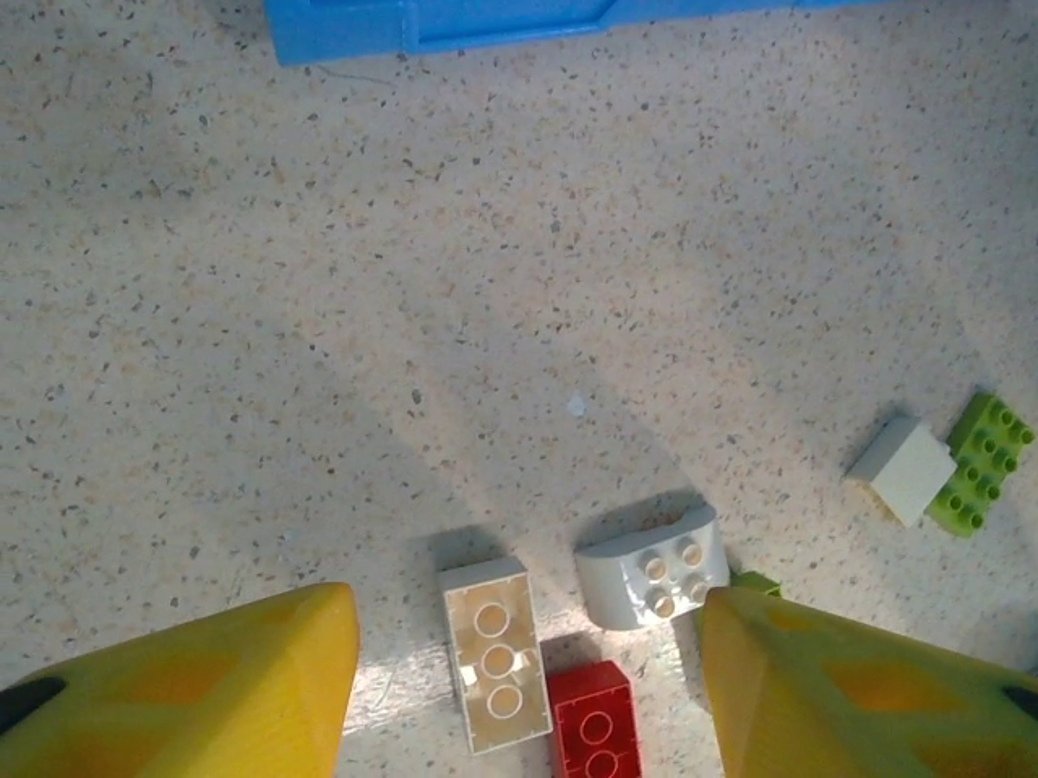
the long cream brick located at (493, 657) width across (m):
0.031
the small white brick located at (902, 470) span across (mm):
36
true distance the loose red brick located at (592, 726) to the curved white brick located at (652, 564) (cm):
6.8
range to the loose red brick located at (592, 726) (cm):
24.3
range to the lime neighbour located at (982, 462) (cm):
29.6
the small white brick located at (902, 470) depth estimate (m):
0.279
